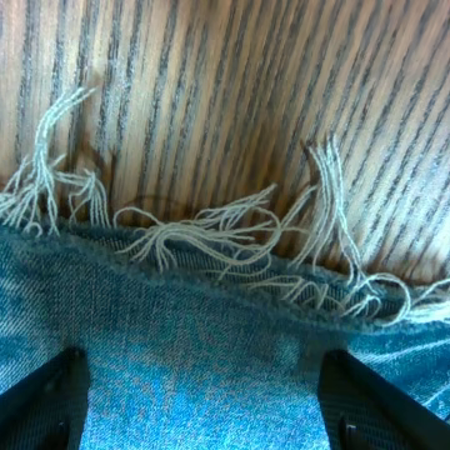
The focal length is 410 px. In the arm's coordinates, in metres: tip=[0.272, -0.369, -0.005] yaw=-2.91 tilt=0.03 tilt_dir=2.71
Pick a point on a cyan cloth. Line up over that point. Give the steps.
Cyan cloth: at (205, 350)
Spot straight below the gripper: (202, 370)
Offset right in the picture ~ 0.000 m
Offset up in the picture ~ 0.006 m
Picture right, in the arm's axes = (cos(yaw), sin(yaw)) = (cos(-2.91), sin(-2.91)) = (-0.973, -0.230)
Picture up, in the arm's axes = (-sin(yaw), cos(yaw)) = (0.230, -0.973)
Move = offset right * picture right + offset up * picture up = 0.000 * (-0.973, -0.230) + 0.006 * (0.230, -0.973) = (0.001, -0.006) m
New position = tip + move = (0.272, -0.369) + (0.001, -0.006) = (0.273, -0.375) m
Length of the move = sqrt(0.001**2 + (-0.006)**2) = 0.006 m
Lined up before moving (within 0.02 m)? 0.006 < 0.02, so yes
